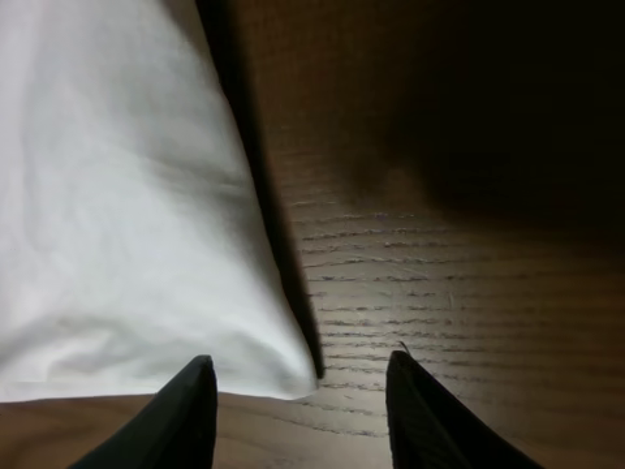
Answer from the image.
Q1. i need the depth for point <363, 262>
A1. Close to 14.5 cm.

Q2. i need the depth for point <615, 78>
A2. Close to 11.3 cm.

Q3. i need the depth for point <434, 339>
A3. Close to 14.4 cm.

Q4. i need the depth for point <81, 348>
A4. Close to 18.7 cm.

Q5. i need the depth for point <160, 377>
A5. Close to 17.8 cm.

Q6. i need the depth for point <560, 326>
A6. Close to 13.2 cm.

